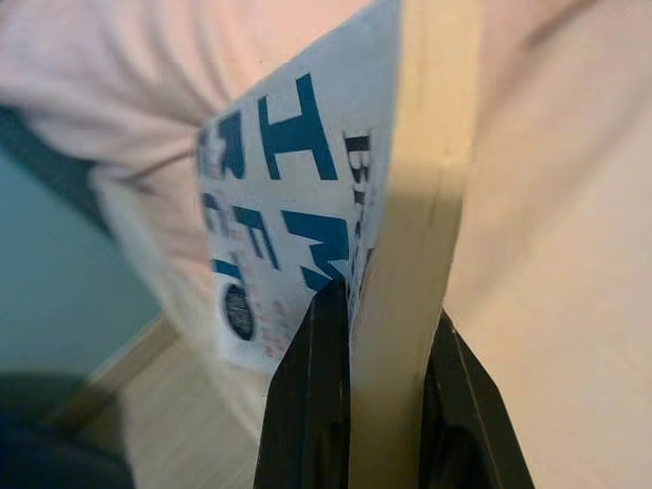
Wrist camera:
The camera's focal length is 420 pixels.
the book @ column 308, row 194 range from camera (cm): 11
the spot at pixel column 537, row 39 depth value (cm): 24
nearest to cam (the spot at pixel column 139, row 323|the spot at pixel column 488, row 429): spot at pixel column 488, row 429
